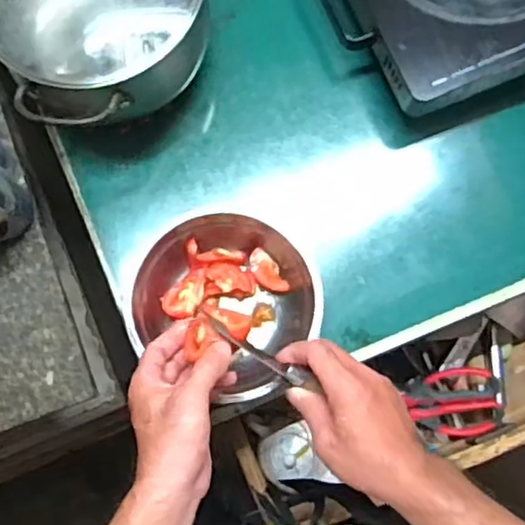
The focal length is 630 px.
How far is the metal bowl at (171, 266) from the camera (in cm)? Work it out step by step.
Edge pixels: (171, 228), (314, 336)
Actual size ≈ 17.7 cm
Size in the image = sqrt((314 - 171)^2 + (336 - 228)^2) = 179 px
Distance from the camera = focal length * actual size / size in the image = 630 * 17.7 / 179 = 62.3 cm
